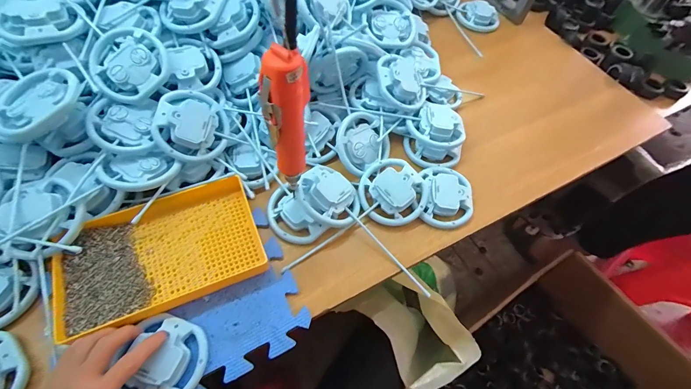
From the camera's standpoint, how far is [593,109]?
682mm

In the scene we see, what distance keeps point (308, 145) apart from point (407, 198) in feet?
0.599

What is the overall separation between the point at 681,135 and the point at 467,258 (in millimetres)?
990

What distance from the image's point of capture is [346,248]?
489 mm

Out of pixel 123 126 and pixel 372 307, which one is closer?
pixel 123 126

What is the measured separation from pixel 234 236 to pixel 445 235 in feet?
1.018

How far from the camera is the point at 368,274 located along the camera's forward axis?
476mm

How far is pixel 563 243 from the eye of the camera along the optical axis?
1.237 m

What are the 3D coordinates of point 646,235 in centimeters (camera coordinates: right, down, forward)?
(93.6, 12.7, 103.8)

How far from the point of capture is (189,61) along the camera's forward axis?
51.2 cm

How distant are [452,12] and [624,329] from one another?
1089mm

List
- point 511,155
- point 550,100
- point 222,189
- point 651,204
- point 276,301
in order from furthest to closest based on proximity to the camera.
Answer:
point 651,204 > point 550,100 > point 511,155 > point 222,189 > point 276,301

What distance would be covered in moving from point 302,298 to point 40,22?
19.88 inches

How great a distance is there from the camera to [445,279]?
1089 millimetres

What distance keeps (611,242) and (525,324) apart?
0.416m

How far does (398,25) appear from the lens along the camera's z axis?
625mm

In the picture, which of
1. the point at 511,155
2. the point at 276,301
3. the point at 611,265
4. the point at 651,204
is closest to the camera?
the point at 276,301

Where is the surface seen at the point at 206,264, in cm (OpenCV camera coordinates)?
(-18.8, 9.4, 45.0)

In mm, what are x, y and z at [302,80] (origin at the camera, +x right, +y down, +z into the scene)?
(-40, -104, 306)

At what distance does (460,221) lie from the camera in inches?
20.21

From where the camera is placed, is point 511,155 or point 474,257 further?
point 474,257

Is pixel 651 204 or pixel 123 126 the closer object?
pixel 123 126

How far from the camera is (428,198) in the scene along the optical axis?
1.685ft
